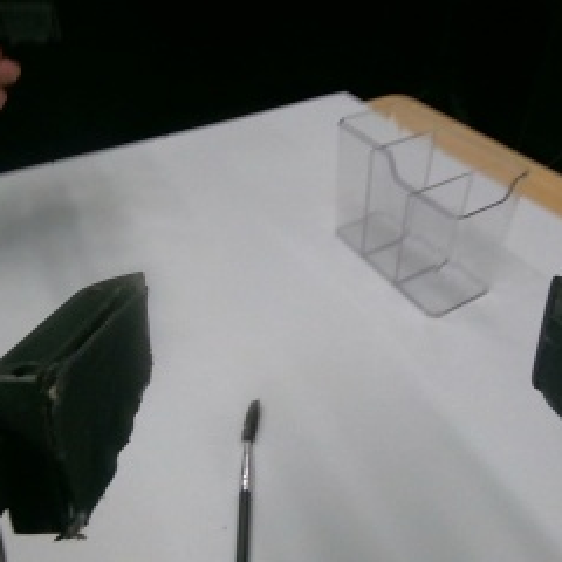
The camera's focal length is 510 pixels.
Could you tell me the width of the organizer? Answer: 12.8 cm
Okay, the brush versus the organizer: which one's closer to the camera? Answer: the brush
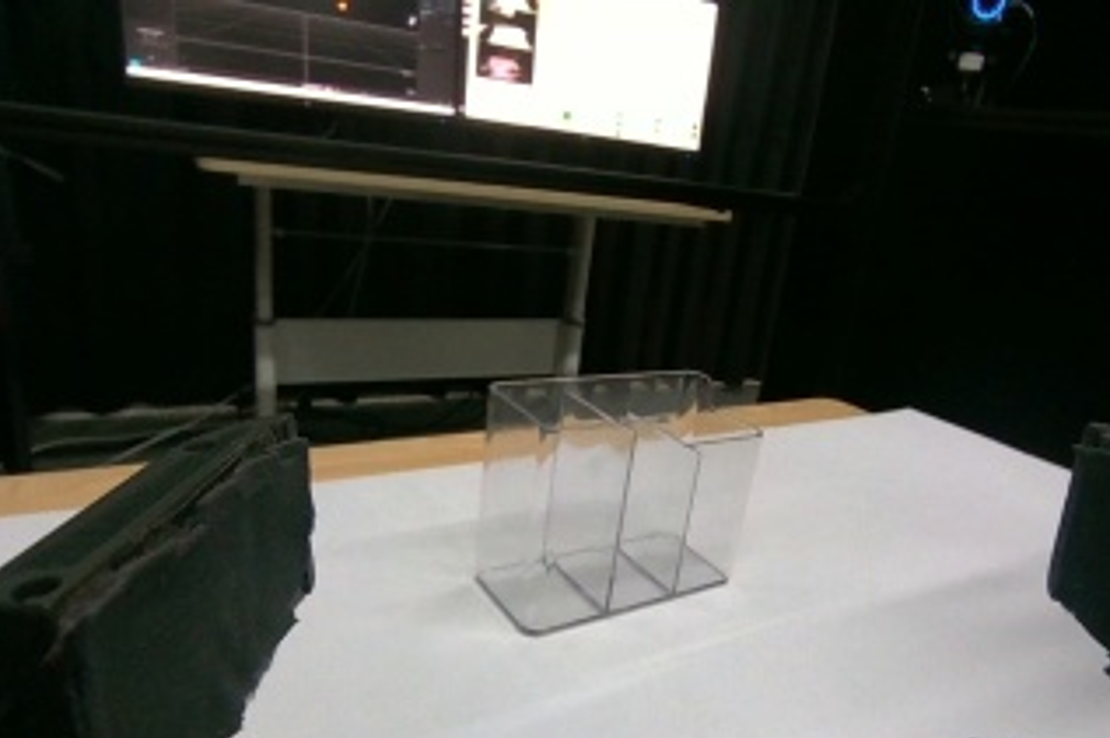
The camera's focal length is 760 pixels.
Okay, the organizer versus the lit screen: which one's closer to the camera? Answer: the organizer
